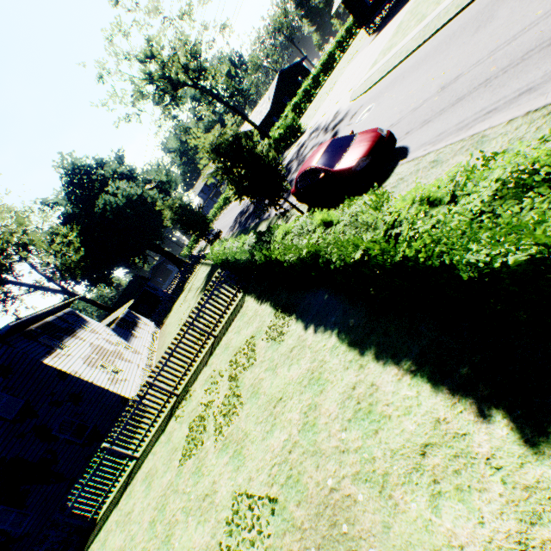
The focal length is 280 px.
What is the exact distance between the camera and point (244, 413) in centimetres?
724

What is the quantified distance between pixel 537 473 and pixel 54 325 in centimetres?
2367

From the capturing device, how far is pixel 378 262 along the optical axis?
4.10 meters

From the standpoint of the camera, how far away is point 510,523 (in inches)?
99.1

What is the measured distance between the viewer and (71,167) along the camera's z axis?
49219 mm

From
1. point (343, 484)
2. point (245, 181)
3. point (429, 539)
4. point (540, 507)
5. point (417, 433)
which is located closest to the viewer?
point (540, 507)

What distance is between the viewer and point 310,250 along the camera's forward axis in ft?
18.3

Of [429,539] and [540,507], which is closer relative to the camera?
[540,507]

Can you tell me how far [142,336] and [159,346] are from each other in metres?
2.47

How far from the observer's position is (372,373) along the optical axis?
469cm

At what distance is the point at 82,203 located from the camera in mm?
45531

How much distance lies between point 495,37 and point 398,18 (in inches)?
808

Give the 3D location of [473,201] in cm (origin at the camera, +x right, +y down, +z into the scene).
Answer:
(198, -74, 275)

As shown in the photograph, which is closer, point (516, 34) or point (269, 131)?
point (516, 34)

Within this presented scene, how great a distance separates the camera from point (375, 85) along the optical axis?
15805mm

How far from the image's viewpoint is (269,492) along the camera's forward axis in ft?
16.5

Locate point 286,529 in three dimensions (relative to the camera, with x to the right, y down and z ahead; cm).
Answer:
(17, 400, 433)

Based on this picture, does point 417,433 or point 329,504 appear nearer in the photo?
point 417,433

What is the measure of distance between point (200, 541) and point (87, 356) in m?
15.4

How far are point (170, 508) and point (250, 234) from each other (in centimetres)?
878

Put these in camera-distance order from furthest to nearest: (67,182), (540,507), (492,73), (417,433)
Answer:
(67,182), (492,73), (417,433), (540,507)

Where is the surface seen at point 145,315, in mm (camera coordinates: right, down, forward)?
(-19174, 5885, 40500)

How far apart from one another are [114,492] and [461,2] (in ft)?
84.8
